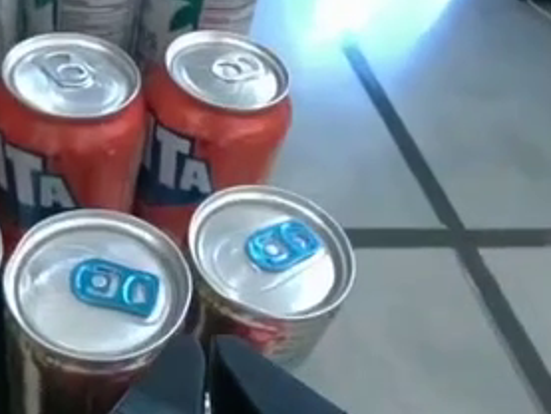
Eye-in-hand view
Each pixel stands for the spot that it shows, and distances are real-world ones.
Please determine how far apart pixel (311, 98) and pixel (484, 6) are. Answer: 127 centimeters
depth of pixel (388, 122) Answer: 230 centimeters
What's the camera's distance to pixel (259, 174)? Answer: 29 centimeters
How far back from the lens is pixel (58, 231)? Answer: 18 centimeters
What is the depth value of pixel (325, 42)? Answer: 259 centimeters
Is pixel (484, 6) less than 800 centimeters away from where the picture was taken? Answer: yes
